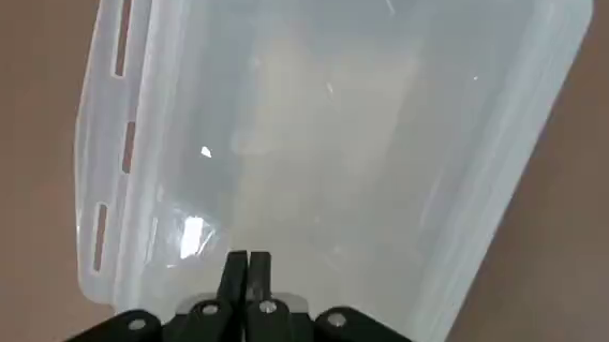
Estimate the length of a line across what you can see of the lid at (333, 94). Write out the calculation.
Physical span ≈ 29.0 cm
Edges: (87, 66), (544, 119)
Span in pixels = √((544 - 87)² + (119 - 66)²) = 460 px
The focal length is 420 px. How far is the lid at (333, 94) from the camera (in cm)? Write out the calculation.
Distance = focal length · physical span / span in pixels = 420 · 29.0 / 460 = 26.5 cm
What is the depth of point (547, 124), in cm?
28.0
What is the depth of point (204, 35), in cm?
23.1
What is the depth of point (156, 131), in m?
0.246
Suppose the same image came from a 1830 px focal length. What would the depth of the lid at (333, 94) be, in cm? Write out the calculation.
Distance = focal length · physical span / span in pixels = 1830 · 29.0 / 460 = 115.4 cm
